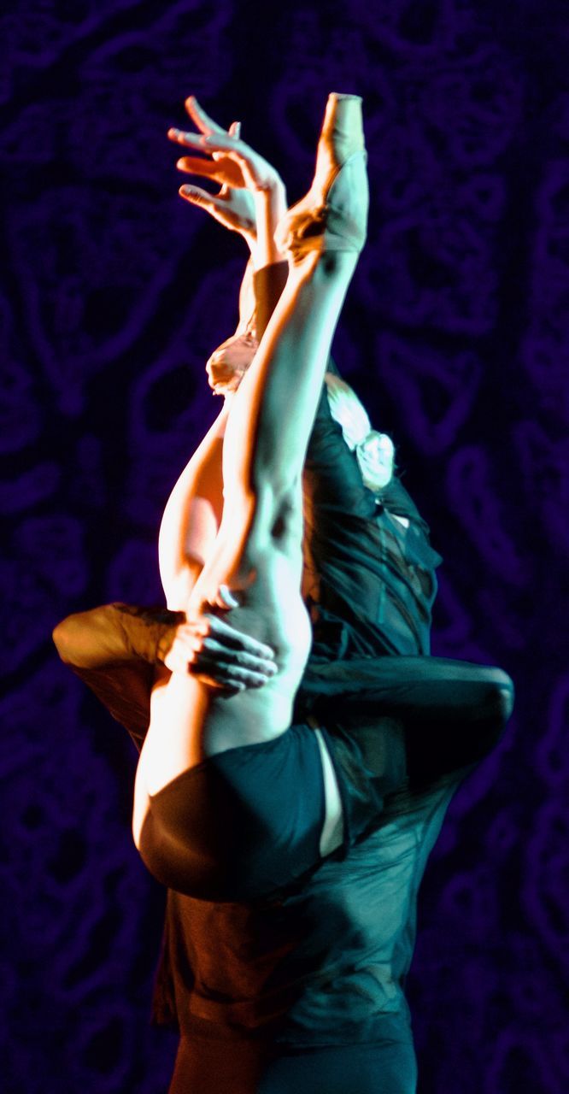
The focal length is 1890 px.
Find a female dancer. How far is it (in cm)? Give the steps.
Position in the image: (249, 741)
Opposite edges: (215, 894), (336, 96)
Span in pixels = sqrt((336 - 215)^2 + (894 - 96)^2) = 807 px
Real span ≈ 104.6 cm
Depth = focal length * real span / span in pixels = 1890 * 104.6 / 807 = 245.0 cm
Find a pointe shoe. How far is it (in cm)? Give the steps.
Position in the image: (331, 188)
Opposite edges: (316, 249), (355, 97)
Span in pixels = sqrt((355 - 316)^2 + (249 - 97)^2) = 157 px
Real span ≈ 21.1 cm
Depth = focal length * real span / span in pixels = 1890 * 21.1 / 157 = 254.0 cm
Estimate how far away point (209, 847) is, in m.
2.41
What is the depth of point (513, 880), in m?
3.61
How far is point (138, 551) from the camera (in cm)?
367.1
